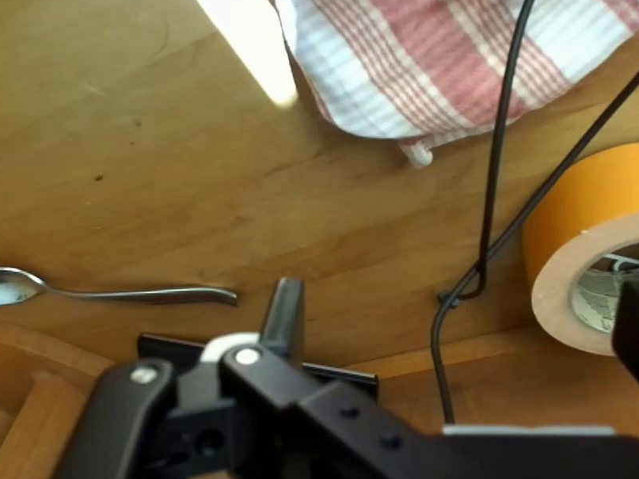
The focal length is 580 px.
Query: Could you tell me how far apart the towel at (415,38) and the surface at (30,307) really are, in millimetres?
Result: Roughly 376 mm
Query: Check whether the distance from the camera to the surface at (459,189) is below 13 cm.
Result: No
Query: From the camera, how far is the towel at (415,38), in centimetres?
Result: Roughly 23.2 cm
